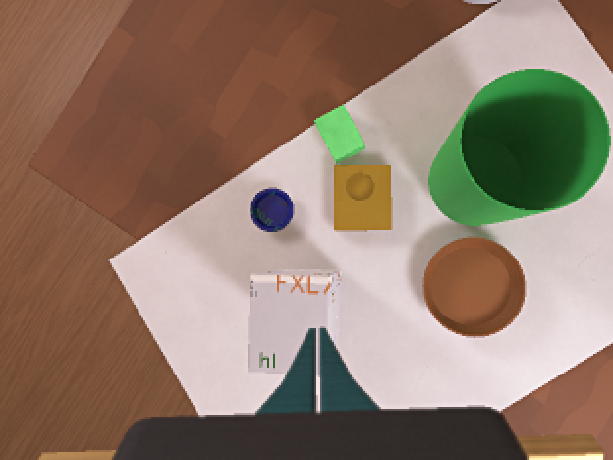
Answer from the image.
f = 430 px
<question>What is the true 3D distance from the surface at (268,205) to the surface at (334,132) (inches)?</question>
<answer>4.4 in</answer>
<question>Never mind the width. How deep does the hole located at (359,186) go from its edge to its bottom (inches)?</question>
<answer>0.2 in</answer>
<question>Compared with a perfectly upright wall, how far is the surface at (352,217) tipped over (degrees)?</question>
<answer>90°</answer>
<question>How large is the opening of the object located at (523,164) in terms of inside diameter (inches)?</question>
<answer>4.0 in</answer>
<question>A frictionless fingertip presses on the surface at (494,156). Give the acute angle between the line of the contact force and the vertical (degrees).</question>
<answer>1°</answer>
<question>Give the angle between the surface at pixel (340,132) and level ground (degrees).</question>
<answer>0°</answer>
